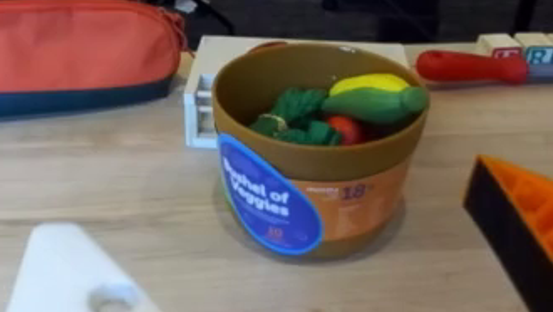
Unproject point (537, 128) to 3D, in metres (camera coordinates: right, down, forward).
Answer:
(0.224, -0.025, 0.571)

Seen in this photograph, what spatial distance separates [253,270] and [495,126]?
28.2cm

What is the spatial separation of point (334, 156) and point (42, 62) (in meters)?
0.309

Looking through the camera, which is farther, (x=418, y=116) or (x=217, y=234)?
(x=217, y=234)

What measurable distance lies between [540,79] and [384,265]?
0.324 meters

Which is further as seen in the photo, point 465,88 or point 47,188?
point 465,88

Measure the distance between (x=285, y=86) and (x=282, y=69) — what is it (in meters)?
0.013

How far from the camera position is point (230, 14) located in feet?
9.372

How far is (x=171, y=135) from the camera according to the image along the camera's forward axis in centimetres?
53.1

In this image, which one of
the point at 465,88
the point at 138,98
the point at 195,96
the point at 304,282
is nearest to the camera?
the point at 304,282

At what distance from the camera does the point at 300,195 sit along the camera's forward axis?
371 mm

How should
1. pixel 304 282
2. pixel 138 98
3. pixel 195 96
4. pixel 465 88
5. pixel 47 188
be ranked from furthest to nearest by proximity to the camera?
1. pixel 465 88
2. pixel 138 98
3. pixel 195 96
4. pixel 47 188
5. pixel 304 282

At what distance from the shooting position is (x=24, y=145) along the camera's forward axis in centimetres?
50.6

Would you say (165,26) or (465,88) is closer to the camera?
(165,26)

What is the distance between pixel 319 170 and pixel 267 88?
120mm

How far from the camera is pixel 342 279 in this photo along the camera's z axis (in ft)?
1.333

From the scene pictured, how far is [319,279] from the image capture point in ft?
1.328

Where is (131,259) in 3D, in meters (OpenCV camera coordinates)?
(-0.098, 0.070, 0.406)

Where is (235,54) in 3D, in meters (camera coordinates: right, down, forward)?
(-0.037, -0.091, 0.545)

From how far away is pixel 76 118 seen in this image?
546mm

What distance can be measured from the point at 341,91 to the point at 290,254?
12.0cm

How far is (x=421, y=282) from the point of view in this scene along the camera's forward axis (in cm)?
40.9

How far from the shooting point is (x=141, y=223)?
43.5 cm
